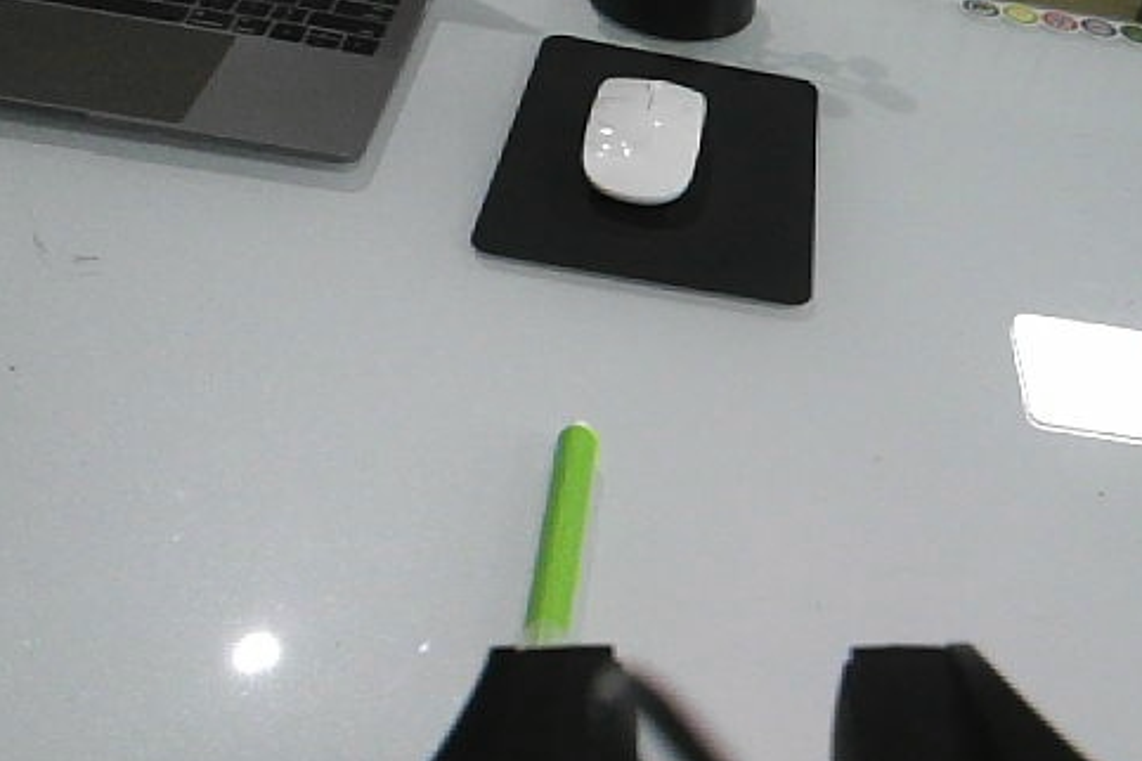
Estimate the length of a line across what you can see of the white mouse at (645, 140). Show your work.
True size ≈ 5.8 cm
Edge pixels: (586, 126), (696, 153)
Size in the image = √((696 - 586)² + (153 - 126)²) = 113 px
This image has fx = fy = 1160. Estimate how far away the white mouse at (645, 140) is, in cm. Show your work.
Depth = focal length × true size / size in the image = 1160 × 5.8 / 113 = 59.5 cm
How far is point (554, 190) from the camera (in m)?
0.584
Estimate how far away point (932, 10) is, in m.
0.788
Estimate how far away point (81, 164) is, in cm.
54.5
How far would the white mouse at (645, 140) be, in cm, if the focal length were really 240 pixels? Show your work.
Depth = focal length × true size / size in the image = 240 × 5.8 / 113 = 12.3 cm
